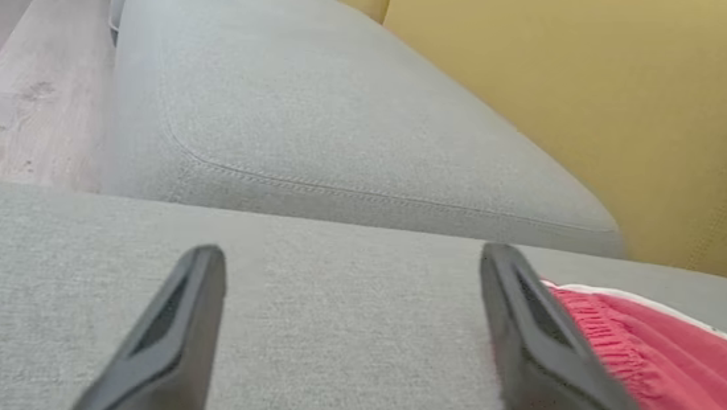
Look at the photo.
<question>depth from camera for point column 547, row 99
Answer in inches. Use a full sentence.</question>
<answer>The distance from the camera to point column 547, row 99 is 39.2 inches.</answer>
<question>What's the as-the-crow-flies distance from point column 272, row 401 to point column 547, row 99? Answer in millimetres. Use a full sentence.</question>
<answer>Measured in 3D, the distance from point column 272, row 401 to point column 547, row 99 is 849 millimetres.</answer>
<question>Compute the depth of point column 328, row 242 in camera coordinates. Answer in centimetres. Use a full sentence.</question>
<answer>The range from the camera to point column 328, row 242 is 39.7 centimetres.</answer>
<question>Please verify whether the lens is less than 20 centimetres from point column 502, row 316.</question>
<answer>yes</answer>
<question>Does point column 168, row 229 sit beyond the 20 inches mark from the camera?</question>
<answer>no</answer>
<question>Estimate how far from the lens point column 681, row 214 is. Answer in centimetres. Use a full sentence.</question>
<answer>Relative to the camera, point column 681, row 214 sits at a depth of 76.0 centimetres.</answer>
